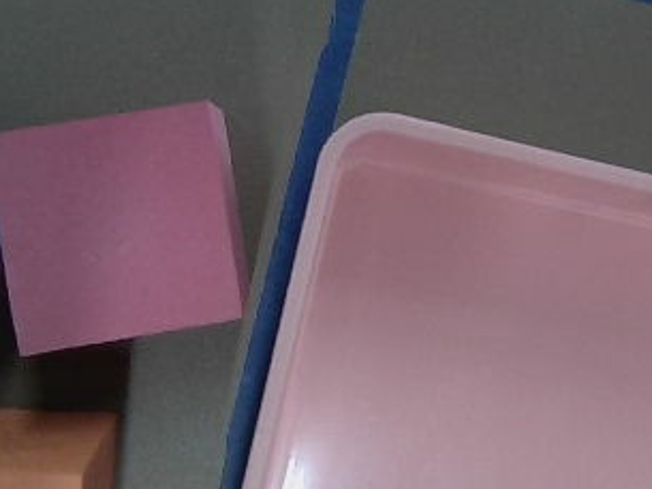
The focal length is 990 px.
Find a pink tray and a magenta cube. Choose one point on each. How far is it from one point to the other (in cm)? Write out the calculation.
Pink tray: at (625, 449), depth ≈ 33.5 cm
Magenta cube: at (118, 210), depth ≈ 25.2 cm
Difference in the image plane ≈ 17.1 cm
Depth difference = 33.5 - 25.2 = 8.3 cm
Total distance = √(difference in the image plane² + depth difference²) = √(17.1² + 8.3²) = 19.0 cm
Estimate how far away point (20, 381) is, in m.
0.313
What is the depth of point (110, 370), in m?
0.316
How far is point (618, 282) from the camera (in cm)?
33.1
